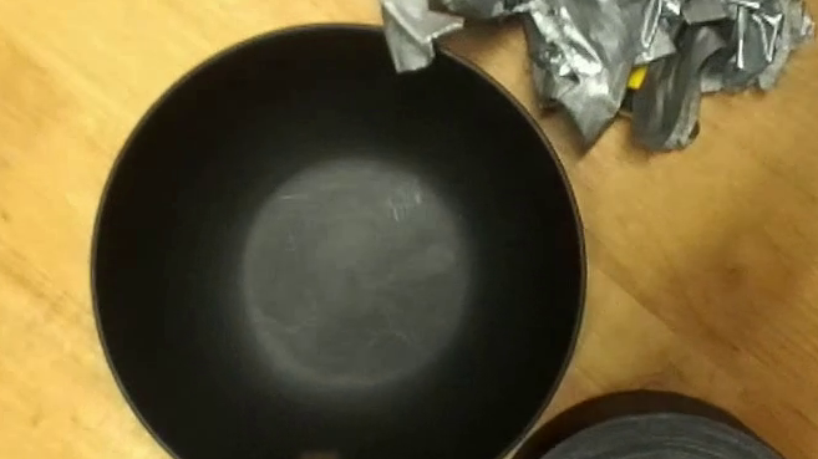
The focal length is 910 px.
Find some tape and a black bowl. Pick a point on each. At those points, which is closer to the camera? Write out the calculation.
Tape: at (634, 437), depth ≈ 33.1 cm
Black bowl: at (341, 275), depth ≈ 37.6 cm
Compare the depths: 33.1 < 37.6
Closer: tape
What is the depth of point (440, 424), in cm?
35.6
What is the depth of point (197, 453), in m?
0.329
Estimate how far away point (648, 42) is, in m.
0.318
